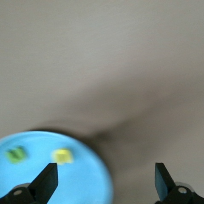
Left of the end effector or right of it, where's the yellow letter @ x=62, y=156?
left
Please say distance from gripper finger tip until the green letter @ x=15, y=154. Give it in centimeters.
16.7 cm
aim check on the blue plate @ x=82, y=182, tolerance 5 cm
no
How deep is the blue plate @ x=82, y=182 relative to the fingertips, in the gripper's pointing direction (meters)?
0.095 m
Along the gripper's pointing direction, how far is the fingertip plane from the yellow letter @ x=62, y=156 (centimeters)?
8.5 cm
